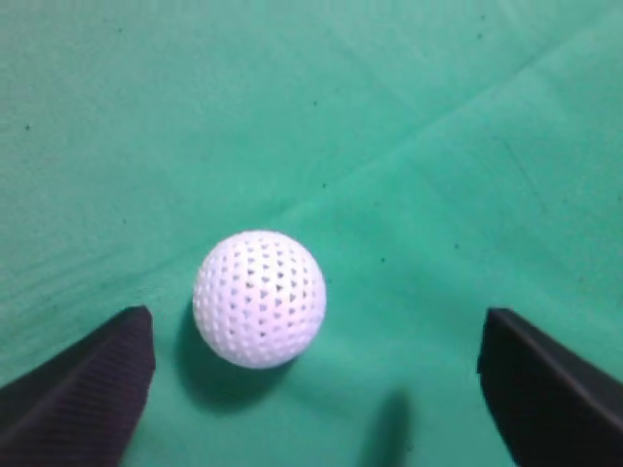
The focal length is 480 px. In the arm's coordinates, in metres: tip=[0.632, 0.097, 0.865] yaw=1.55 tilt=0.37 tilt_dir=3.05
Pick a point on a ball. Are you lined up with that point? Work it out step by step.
Ball: at (260, 299)
Spot straight below the gripper: (314, 306)
Gap right in the image ≈ -0.016 m
Gap up in the image ≈ 0.010 m
Image right, in the arm's axes = (cos(yaw), sin(yaw)) = (cos(1.55), sin(1.55)) = (0.021, 1.000)
Image up, in the arm's axes = (-sin(yaw), cos(yaw)) = (-1.000, 0.021)
Move = gap right * image right + gap up * image up = -0.016 * (0.021, 1.000) + 0.010 * (-1.000, 0.021) = (-0.010, -0.016) m
New position = tip + move = (0.632, 0.097) + (-0.010, -0.016) = (0.622, 0.081) m
Distance to move = sqrt((-0.010)^2 + (-0.016)^2) = 0.019 m
Lined up (within 0.02 m)? 0.019 < 0.02, so yes
